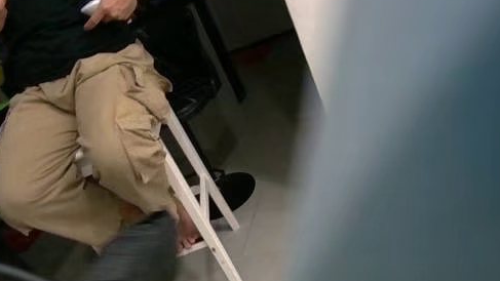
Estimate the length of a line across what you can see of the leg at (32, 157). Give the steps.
Real span ≈ 36.4 cm
Opposite edges: (9, 114), (75, 239)
Apparent span = √((75 − 9)² + (239 − 114)²) = 141 px
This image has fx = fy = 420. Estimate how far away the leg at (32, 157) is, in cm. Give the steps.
Distance = focal length × real span ÷ apparent span = 420 × 36.4 ÷ 141 = 108.4 cm
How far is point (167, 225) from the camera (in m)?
0.10
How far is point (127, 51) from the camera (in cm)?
112.6
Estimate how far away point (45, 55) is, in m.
1.07
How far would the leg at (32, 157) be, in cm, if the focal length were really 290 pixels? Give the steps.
Distance = focal length × real span ÷ apparent span = 290 × 36.4 ÷ 141 = 74.9 cm
